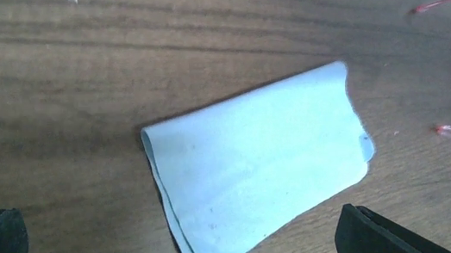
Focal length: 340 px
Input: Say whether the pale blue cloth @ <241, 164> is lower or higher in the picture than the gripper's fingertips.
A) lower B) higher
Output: B
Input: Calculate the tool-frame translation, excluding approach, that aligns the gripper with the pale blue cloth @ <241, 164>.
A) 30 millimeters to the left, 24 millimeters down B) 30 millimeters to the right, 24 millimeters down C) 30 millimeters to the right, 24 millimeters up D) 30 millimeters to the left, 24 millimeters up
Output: B
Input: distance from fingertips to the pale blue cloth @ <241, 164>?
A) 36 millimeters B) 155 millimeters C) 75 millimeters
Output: C
